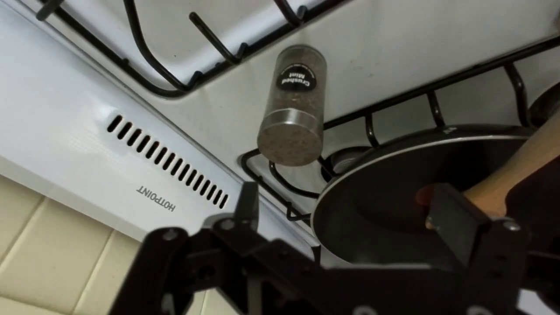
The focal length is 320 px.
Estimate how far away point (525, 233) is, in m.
0.111
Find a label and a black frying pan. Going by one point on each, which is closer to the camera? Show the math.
Label: pixel (296, 80), depth: about 22.5 cm
Black frying pan: pixel (368, 217), depth: about 39.2 cm
Comparison: 22.5 < 39.2
Closer to the camera: label
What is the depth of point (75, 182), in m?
0.284
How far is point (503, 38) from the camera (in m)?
0.232
